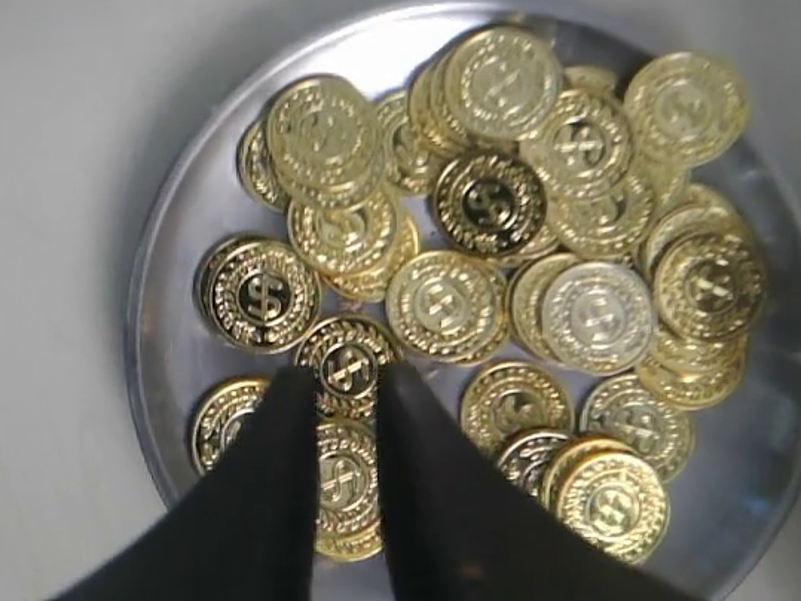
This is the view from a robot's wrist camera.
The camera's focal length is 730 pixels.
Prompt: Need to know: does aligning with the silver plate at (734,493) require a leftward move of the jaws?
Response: no

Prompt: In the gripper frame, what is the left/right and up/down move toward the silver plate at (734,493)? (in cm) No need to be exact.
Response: You'd move 12 cm right and 8 cm down.

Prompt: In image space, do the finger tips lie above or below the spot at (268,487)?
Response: In the shot, the finger tips are above the spot at (268,487).

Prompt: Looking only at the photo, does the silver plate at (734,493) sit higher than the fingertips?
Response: No.

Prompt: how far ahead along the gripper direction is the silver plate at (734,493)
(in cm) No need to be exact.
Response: 7 cm in the pointing direction.

